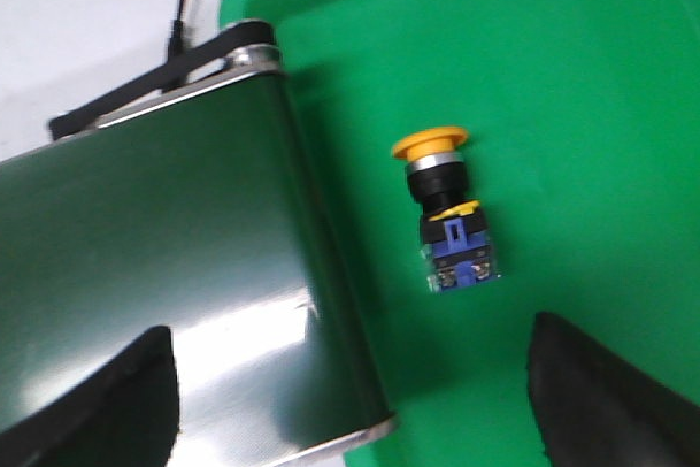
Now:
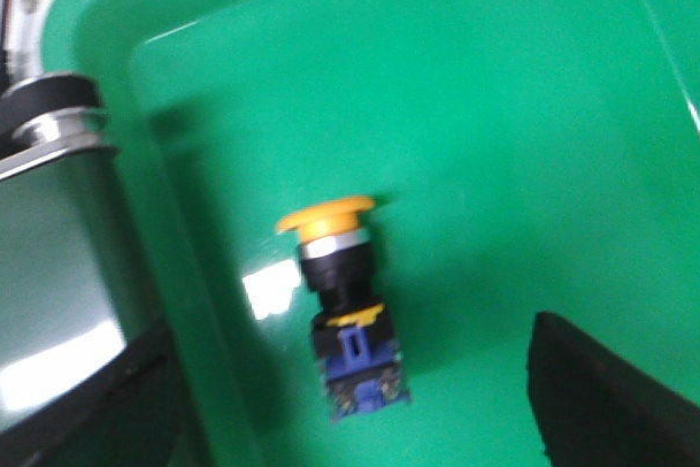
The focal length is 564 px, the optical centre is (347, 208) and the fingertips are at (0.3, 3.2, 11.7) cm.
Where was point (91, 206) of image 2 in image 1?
[271, 114]
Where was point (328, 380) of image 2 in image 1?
[433, 259]
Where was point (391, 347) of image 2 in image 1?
[482, 237]
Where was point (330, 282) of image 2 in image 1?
[435, 188]
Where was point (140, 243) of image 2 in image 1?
[301, 147]
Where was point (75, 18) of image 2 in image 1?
out of view
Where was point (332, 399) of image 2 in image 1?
[437, 275]
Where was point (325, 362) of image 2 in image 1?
[430, 247]
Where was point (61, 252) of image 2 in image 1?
[249, 145]
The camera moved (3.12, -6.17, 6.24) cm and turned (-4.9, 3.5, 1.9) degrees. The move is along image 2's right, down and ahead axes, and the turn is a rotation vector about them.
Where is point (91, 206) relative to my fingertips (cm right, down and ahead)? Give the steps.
In image 1: (271, 114)
Lens distortion: small
Corrected for the turn = (271, 114) rotated by (4.9, -3.5, -1.9) degrees = (230, 66)
Parallax in y = 66 - 206 = -140 px
Pixels from centre = 66 - 208 = -142 px
Depth = (focal length × move down - pixels from centre × move ahead) / parallax = (564 × (-6.17) - (-142) × 6.24) / (-140) = (-3479.88 - (-886.08)) / (-140) = -2593.8 / (-140) = 18.5 cm
Right of the camera = (x - centre x) × depth / focal length = (91 - 347) × 18.5 / 564 = -8.4 cm
Down from the camera = (y - centre y) × depth / focal length = (206 - 208) × 18.5 / 564 = -0.1 cm
Offset = (right, down, depth) - fingertips = (-8.4, -0.1, 18.5) - (0.3, 3.2, 11.7) = (-8.7, -3.3, 6.8) cm
Between the fingers? no
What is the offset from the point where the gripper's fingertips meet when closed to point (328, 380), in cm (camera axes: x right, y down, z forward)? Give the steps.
In image 1: (433, 259)
Lens distortion: small
Corrected for the turn = (433, 259) rotated by (4.9, -3.5, -1.9) degrees = (399, 208)
Parallax in y = 208 - 380 = -172 px
Pixels from centre = 208 - 208 = 0 px
Depth = (focal length × move down - pixels from centre × move ahead) / parallax = (564 × (-6.17) - 0 × 6.24) / (-172) = (-3479.88 - 0) / (-172) = -3479.88 / (-172) = 20.2 cm
Right of the camera = (x - centre x) × depth / focal length = (328 - 347) × 20.2 / 564 = -0.7 cm
Down from the camera = (y - centre y) × depth / focal length = (380 - 208) × 20.2 / 564 = 6.2 cm
Offset = (right, down, depth) - fingertips = (-0.7, 6.2, 20.2) - (0.3, 3.2, 11.7) = (-1.0, 3.0, 8.5) cm
Between the fingers? no
